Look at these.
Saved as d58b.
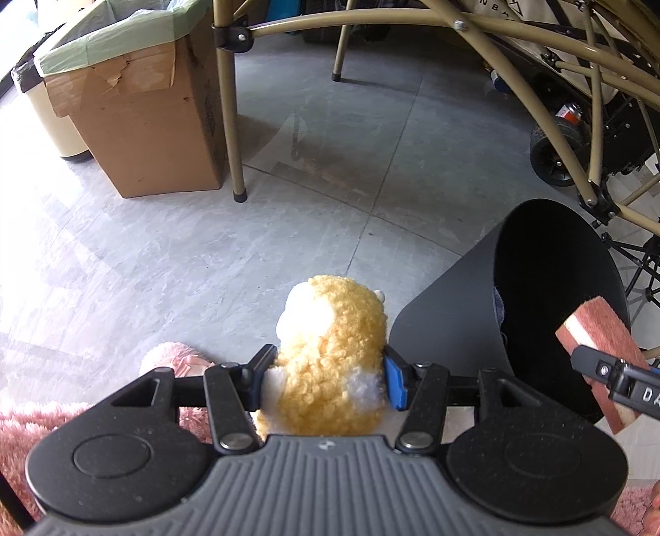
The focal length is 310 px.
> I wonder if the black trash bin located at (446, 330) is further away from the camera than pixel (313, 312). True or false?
True
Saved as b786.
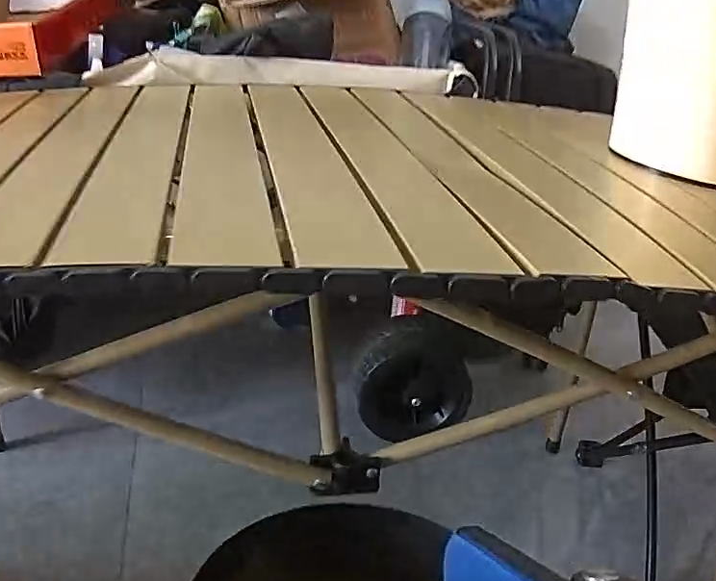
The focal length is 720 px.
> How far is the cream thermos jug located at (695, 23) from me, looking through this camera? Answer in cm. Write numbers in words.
Fifty-six centimetres
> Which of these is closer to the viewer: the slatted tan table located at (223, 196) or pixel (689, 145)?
The slatted tan table located at (223, 196)
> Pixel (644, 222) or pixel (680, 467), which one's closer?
Pixel (644, 222)
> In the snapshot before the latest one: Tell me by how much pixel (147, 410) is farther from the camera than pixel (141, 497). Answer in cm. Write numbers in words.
Three centimetres
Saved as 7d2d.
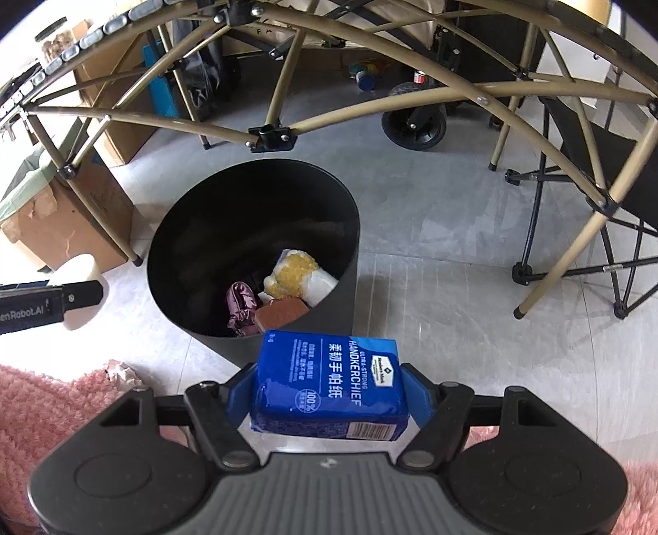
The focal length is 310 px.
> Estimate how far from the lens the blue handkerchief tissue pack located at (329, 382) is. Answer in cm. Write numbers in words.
Twelve centimetres
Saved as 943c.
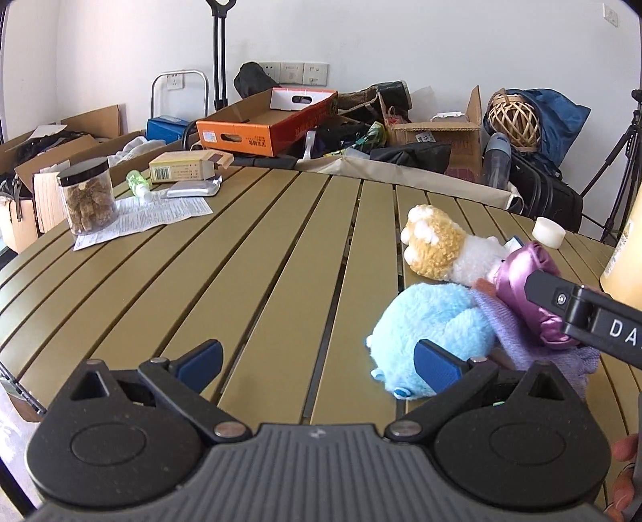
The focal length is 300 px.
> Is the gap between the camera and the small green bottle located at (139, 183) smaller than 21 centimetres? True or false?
False
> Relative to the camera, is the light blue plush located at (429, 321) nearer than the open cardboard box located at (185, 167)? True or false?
True
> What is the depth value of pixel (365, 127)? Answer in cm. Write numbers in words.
Sixty-six centimetres
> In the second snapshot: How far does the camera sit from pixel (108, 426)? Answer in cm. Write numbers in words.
One hundred one centimetres
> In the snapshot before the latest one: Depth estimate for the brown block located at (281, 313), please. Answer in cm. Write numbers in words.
Forty-one centimetres
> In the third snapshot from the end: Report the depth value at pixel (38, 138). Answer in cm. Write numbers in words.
Fifty-six centimetres
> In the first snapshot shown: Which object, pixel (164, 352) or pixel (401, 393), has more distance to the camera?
Pixel (164, 352)
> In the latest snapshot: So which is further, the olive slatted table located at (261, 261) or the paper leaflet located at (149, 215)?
The paper leaflet
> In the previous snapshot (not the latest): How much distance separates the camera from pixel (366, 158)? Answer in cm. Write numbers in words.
Seventy-three centimetres
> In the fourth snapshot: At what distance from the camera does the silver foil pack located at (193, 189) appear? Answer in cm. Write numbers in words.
Forty-five centimetres
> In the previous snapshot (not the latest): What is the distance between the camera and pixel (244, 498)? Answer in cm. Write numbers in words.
Four centimetres
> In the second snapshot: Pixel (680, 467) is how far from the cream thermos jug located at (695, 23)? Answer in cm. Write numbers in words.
Seventy-five centimetres
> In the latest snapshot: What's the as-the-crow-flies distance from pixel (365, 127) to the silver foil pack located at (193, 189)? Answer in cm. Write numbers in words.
Forty-three centimetres
